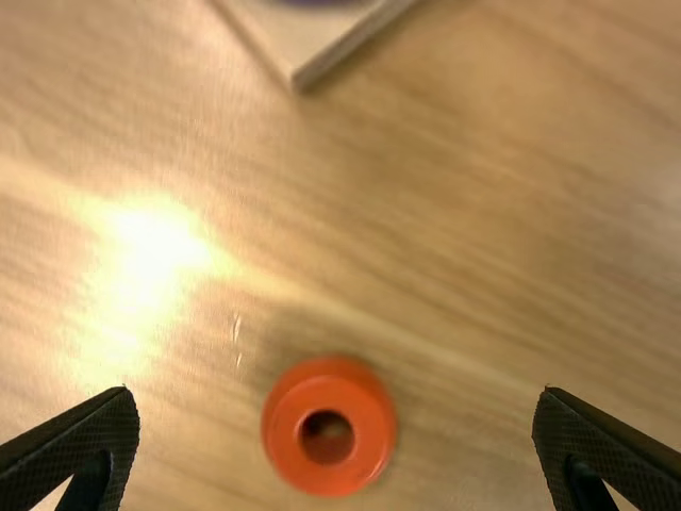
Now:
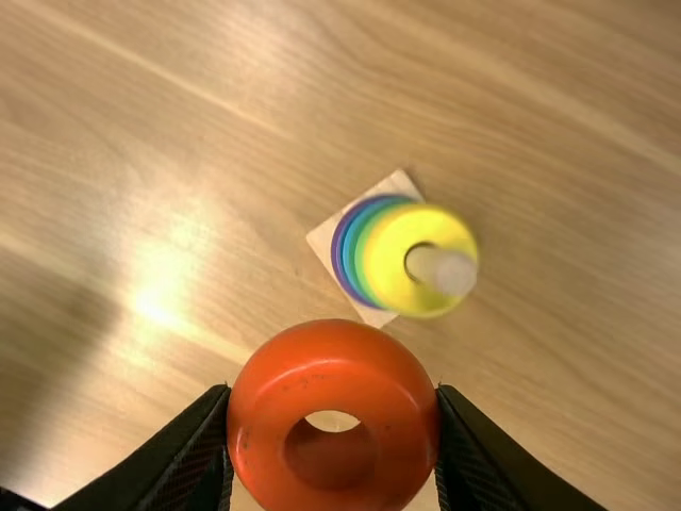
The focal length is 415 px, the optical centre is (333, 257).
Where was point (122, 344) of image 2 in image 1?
out of view
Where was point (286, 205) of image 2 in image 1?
out of view
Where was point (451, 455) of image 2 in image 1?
on the gripper
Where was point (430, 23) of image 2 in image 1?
out of view
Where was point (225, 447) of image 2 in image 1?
on the gripper
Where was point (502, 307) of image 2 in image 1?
[579, 46]
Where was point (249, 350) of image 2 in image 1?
[44, 171]
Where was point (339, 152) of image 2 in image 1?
out of view
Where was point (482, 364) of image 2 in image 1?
[546, 175]
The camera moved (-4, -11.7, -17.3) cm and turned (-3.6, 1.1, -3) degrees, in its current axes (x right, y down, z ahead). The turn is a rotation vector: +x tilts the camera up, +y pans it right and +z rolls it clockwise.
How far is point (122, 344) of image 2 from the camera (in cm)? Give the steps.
Same point in image 1: out of view, so can't triangulate
Depth by eye ≈ 31.4 cm
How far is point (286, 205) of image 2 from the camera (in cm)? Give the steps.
Same point in image 1: out of view, so can't triangulate
Depth by eye ≈ 30.7 cm
